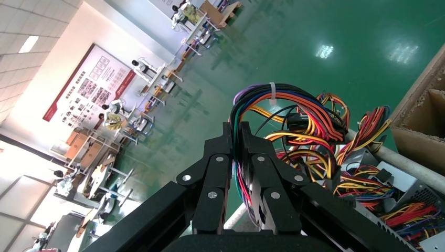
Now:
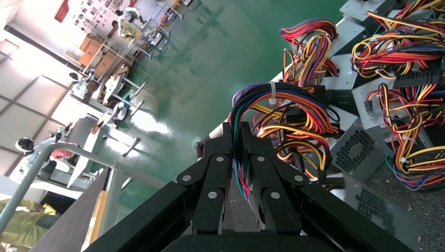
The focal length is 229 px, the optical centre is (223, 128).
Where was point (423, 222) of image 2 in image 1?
out of view
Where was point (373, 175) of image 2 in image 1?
out of view
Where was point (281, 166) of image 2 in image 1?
on the gripper
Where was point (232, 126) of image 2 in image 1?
on the gripper
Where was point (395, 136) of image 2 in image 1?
out of view
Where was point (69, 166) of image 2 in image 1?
out of view
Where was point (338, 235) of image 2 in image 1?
on the gripper
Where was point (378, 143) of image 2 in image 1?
out of view
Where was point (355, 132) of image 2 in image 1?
out of view
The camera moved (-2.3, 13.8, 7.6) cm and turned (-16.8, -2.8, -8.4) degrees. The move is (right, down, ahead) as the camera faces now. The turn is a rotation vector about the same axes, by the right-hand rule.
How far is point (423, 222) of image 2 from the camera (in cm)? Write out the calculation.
Match in image 1: out of view, so can't triangulate
Depth ≈ 37.1 cm
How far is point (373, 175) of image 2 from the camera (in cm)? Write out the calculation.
Match in image 1: out of view, so can't triangulate
Depth ≈ 45.2 cm
